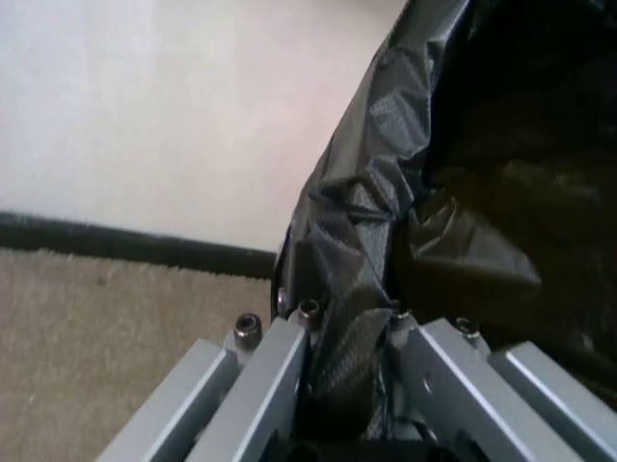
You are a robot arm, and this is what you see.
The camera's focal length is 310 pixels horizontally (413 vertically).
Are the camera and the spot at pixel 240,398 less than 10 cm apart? Yep.
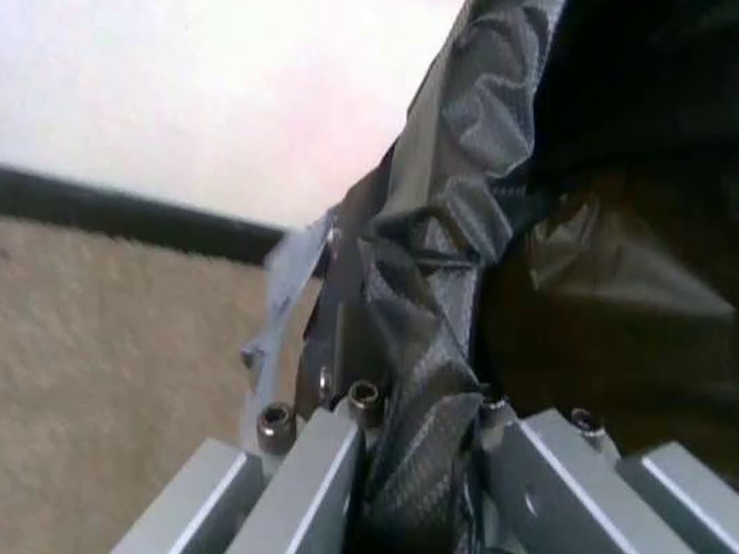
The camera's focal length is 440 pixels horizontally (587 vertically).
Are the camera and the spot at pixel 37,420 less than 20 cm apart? Nope.
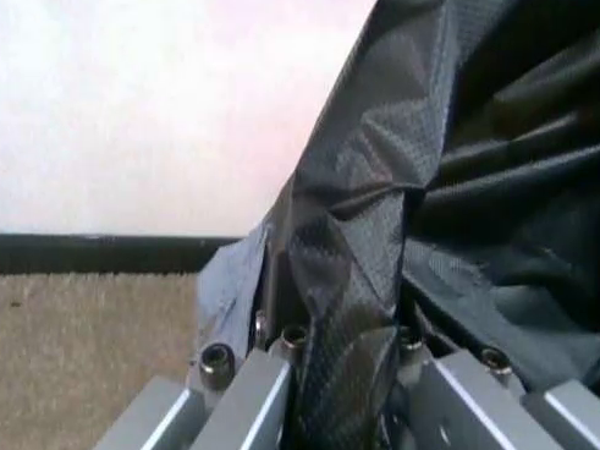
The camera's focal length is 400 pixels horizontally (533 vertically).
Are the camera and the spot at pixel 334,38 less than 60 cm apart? Yep.
